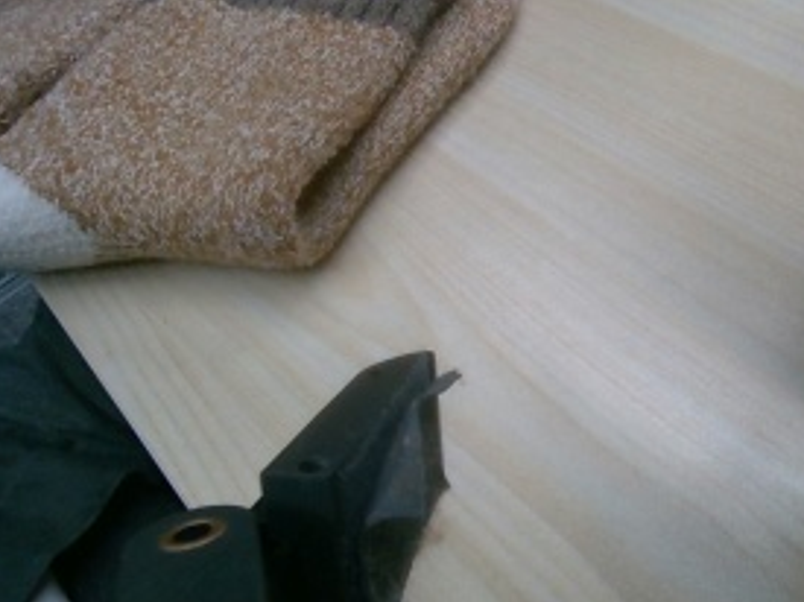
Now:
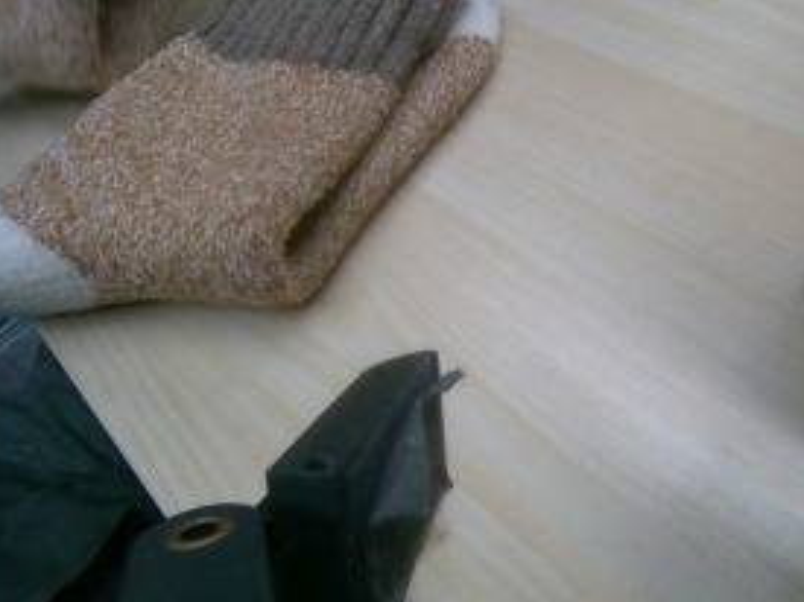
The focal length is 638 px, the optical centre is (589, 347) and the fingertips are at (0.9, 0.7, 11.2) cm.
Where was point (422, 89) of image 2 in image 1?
[440, 43]
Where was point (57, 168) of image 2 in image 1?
[54, 115]
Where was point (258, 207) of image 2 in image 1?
[269, 163]
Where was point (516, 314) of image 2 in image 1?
[536, 283]
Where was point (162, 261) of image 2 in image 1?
[167, 217]
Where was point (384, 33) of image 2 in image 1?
out of view
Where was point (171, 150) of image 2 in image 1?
[174, 100]
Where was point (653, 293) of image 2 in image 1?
[681, 266]
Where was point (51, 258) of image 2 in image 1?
[49, 211]
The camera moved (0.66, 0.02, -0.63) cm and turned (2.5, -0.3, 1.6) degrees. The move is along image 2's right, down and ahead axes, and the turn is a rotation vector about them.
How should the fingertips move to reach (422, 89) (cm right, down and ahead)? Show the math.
Match in image 1: (440, 43)
Lens distortion: small
Without the rotation = (440, 43) rotated by (-2.5, 0.3, -1.6) degrees = (438, 81)
Parallax in x = 438 - 422 = 16 px
Pixels from centre = 438 - 589 = -151 px
Depth = (focal length × move right - pixels from centre × move ahead) / parallax = (638 × 0.66 - (-151) × (-0.63)) / 16 = (421.08 - 95.13) / 16 = 325.95 / 16 = 20.4 cm
Right of the camera = (x - centre x) × depth / focal length = (422 - 589) × 20.4 / 638 = -5.3 cm
Down from the camera = (y - centre y) × depth / focal length = (89 - 347) × 20.4 / 638 = -8.2 cm
Offset = (right, down, depth) - fingertips = (-5.3, -8.2, 20.4) - (0.9, 0.7, 11.2) = (-6.2, -8.9, 9.2) cm
Would the fingertips close on that exact spot? no
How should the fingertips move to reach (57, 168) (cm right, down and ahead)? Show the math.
Match in image 1: (54, 115)
Lens distortion: small
Without the rotation = (54, 115) rotated by (-2.5, 0.3, -1.6) degrees = (61, 162)
Parallax in y = 162 - 168 = -6 px, too small to triangulate
Estimated depth ≈ 18.5 cm
Right of the camera ≈ -15.6 cm
Down from the camera ≈ -5.3 cm
Offset = (right, down, depth) - fingertips = (-15.6, -5.3, 18.5) - (0.9, 0.7, 11.2) = (-16.5, -6.0, 7.3) cm
Would the fingertips close on that exact spot? no
